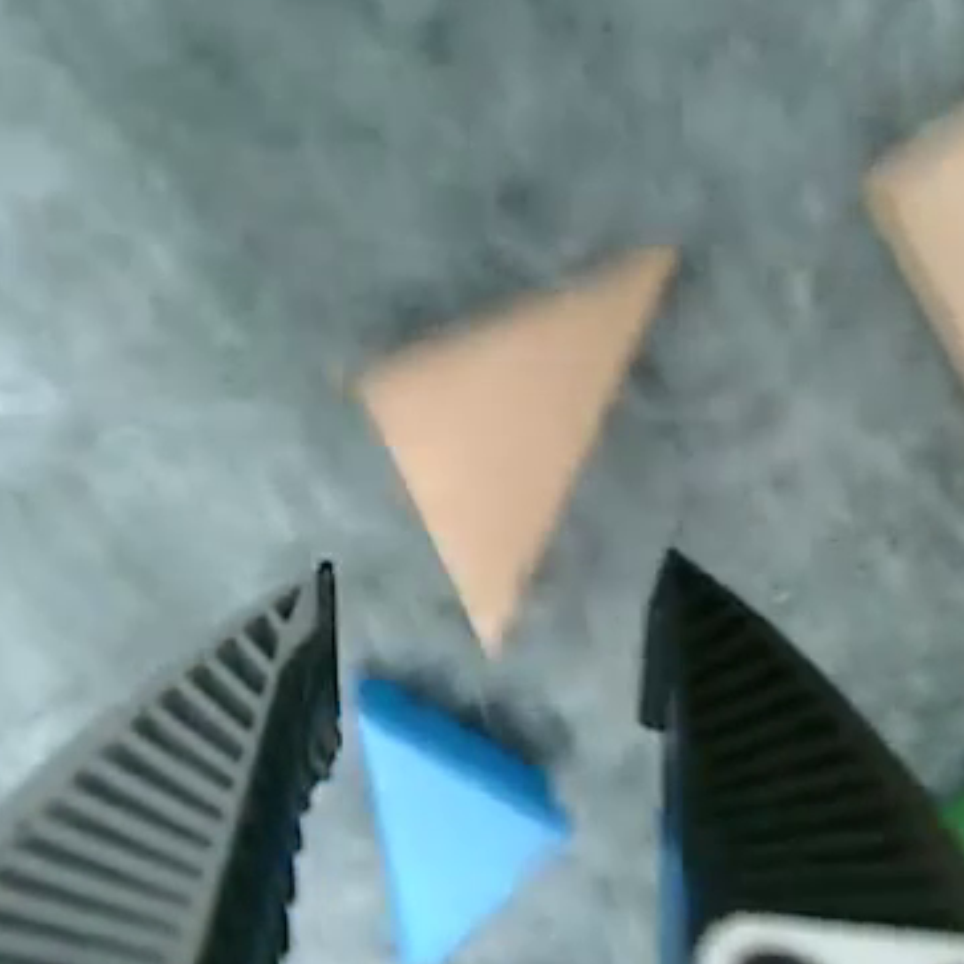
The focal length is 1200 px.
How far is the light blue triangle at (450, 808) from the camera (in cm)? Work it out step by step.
True size ≈ 2.2 cm
Edges: (376, 823), (554, 789)
Size in the image = √((554 - 376)² + (823 - 789)²) = 181 px
Depth = focal length · true size / size in the image = 1200 · 2.2 / 181 = 14.6 cm
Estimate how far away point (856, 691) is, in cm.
14.6
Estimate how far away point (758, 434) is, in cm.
13.1
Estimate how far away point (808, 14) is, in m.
0.113
